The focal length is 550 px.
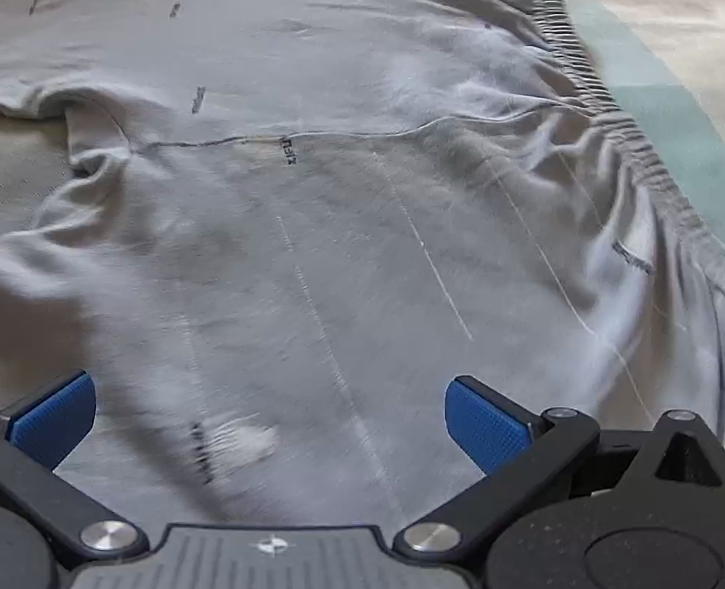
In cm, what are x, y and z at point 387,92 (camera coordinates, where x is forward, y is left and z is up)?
(25.4, -1.4, 9.7)

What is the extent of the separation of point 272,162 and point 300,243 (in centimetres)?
4.3

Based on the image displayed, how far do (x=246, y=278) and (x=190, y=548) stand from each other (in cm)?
14.2

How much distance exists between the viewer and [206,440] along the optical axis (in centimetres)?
16.1

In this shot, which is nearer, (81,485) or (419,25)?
(81,485)

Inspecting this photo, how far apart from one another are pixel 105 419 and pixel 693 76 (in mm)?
371

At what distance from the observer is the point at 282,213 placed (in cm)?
20.7

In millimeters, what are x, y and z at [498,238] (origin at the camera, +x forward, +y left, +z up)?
(207, -53, 21)

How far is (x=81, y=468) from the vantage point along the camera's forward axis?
151 millimetres

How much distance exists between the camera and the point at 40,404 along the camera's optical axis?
9.7 centimetres

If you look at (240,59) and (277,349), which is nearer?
(277,349)

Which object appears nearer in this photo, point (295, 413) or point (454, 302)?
point (295, 413)

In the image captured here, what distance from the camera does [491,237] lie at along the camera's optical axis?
207 mm

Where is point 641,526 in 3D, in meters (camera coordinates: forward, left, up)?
(0.060, -0.037, -0.030)

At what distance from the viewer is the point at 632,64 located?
28.8cm

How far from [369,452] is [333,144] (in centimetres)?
13.0

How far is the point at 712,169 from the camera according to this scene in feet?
0.79

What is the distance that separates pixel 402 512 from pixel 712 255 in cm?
15.8

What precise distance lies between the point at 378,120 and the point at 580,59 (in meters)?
0.13

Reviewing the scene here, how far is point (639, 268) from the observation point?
7.60 inches

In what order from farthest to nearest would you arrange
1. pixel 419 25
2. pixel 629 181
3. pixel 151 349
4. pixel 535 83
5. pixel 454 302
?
1. pixel 419 25
2. pixel 535 83
3. pixel 629 181
4. pixel 454 302
5. pixel 151 349

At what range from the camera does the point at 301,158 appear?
0.22 meters

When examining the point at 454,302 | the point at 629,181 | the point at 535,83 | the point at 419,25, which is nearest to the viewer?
the point at 454,302
